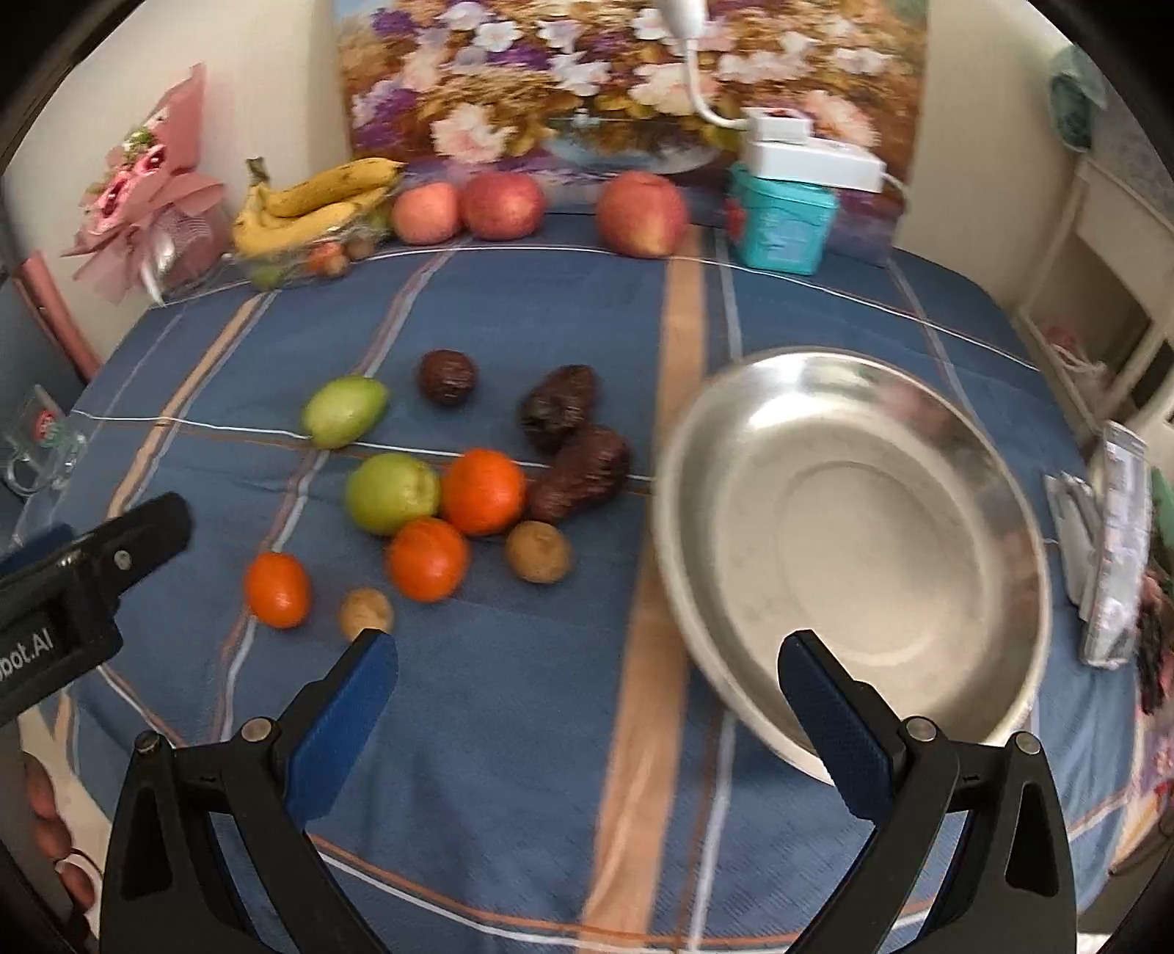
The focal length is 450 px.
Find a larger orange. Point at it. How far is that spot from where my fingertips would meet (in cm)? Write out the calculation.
Where the fingertips would meet: at (588, 627), depth ~ 12.9 cm
Larger orange: at (483, 488), depth ~ 18.6 cm
Forward = object depth - fingertip depth = 18.6 - 12.9 = 5.7 cm
Right of the fingertips ~ -4.4 cm
Down from the fingertips ~ -4.3 cm
Straight-line distance = sqrt(forward**2 + right**2 + down**2) = sqrt(5.7**2 + (-4.4)**2 + (-4.3)**2) = 8.4 cm
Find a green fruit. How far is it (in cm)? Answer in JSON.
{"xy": [393, 488], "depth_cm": 18.4}
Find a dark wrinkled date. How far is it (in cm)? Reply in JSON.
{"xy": [560, 405], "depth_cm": 20.9}
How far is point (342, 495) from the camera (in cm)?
21.8
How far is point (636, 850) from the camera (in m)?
0.133
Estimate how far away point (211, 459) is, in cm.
23.8
